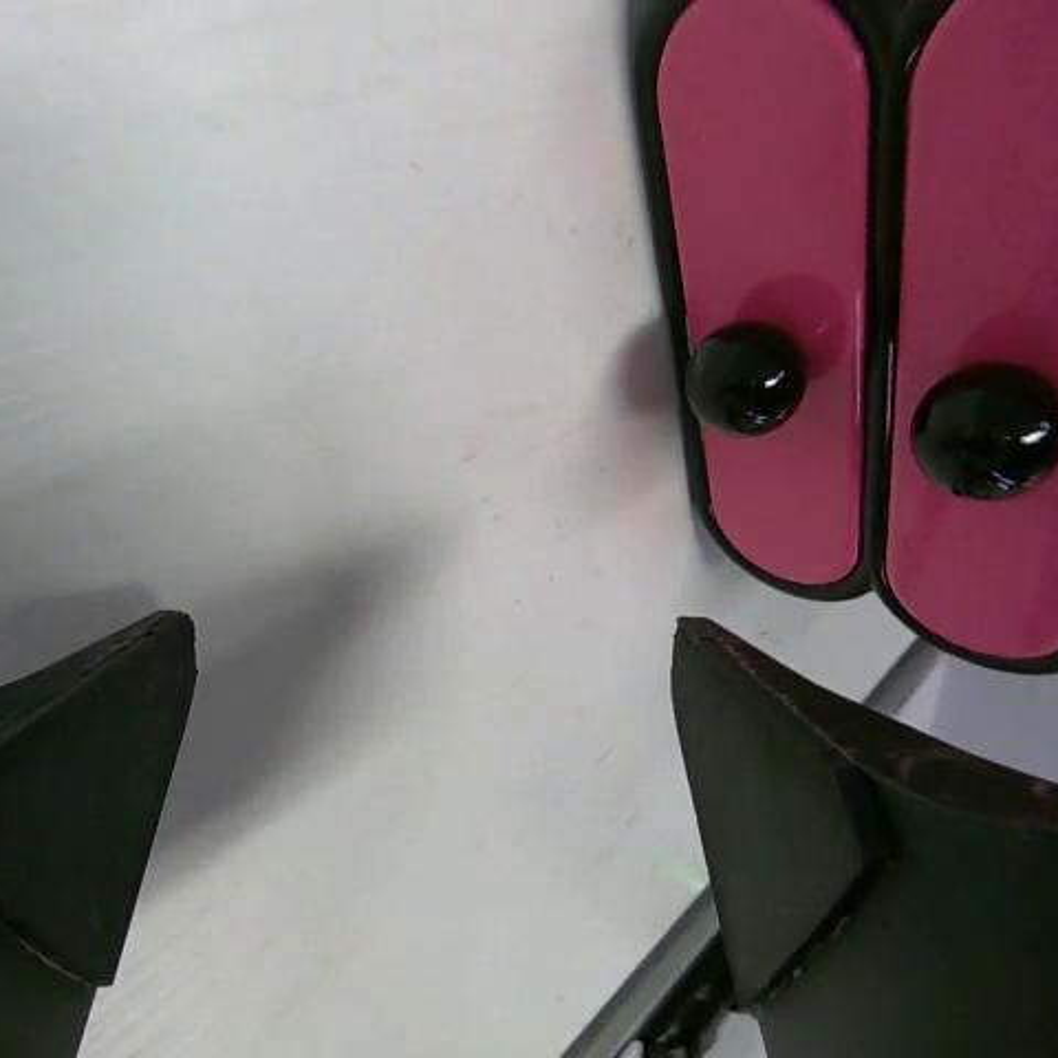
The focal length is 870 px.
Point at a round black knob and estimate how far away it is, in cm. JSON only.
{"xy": [992, 424], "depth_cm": 18.8}
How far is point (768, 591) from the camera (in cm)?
37.2
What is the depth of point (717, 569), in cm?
33.2
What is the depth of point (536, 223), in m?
0.205
